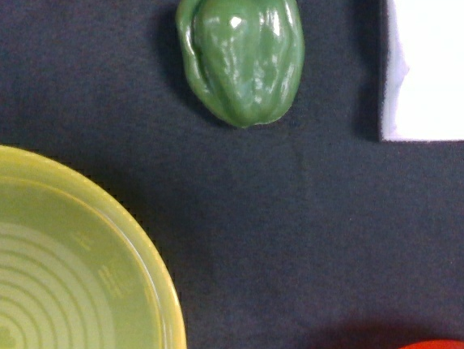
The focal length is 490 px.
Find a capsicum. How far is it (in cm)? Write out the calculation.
Location: (242, 49)
Edge pixels: (182, 54), (302, 32)
Span in pixels = √((302 - 182)² + (54 - 32)²) = 122 px
True span ≈ 5.0 cm
Distance from the camera = focal length × true span / span in pixels = 490 × 5.0 / 122 = 20.1 cm
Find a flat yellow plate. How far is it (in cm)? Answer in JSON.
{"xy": [73, 261], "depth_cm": 22.7}
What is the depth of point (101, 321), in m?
0.23
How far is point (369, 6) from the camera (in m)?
0.23
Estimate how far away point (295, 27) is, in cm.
19.6
